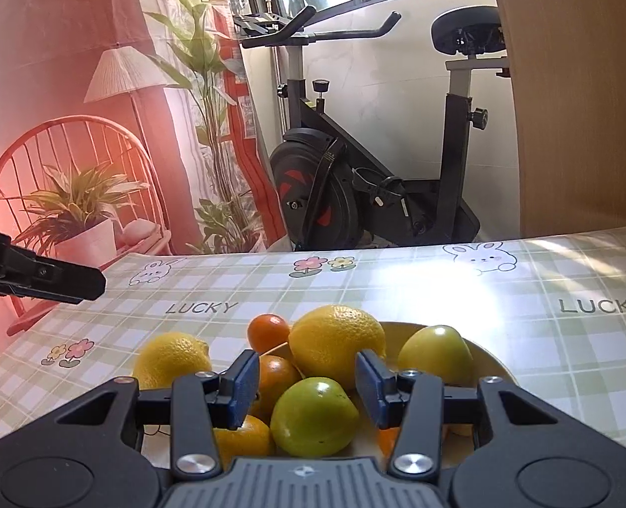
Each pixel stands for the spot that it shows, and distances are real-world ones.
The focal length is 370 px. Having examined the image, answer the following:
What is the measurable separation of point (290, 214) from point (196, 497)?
130.7cm

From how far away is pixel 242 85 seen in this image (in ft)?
3.52

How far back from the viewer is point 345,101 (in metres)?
1.32

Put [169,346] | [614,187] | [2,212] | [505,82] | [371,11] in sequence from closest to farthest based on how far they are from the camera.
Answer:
[169,346] < [614,187] < [2,212] < [505,82] < [371,11]

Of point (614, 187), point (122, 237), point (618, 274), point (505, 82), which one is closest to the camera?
point (618, 274)

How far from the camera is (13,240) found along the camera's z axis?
21.04 inches

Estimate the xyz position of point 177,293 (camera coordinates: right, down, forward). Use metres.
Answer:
(-0.167, 0.048, 0.434)

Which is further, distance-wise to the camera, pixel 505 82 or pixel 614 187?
pixel 505 82

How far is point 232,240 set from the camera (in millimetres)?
1048

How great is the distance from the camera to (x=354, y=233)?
4.000 feet

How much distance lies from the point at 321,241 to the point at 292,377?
43.60 inches

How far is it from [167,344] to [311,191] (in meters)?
1.01

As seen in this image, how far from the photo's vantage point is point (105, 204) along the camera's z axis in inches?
26.79

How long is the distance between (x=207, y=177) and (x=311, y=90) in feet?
1.98

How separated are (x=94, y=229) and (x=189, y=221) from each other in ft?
0.88

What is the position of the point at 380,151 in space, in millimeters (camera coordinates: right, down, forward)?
(248, -380, 1319)

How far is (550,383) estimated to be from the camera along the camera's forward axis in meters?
0.19

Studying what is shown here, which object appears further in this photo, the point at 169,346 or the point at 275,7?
the point at 275,7

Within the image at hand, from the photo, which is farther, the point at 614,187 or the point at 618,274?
the point at 614,187

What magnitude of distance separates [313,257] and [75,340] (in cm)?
31.4

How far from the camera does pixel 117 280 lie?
52.4cm

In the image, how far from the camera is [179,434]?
0.06m

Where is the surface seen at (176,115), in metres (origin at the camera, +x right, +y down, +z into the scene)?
(-0.333, -0.343, 0.825)
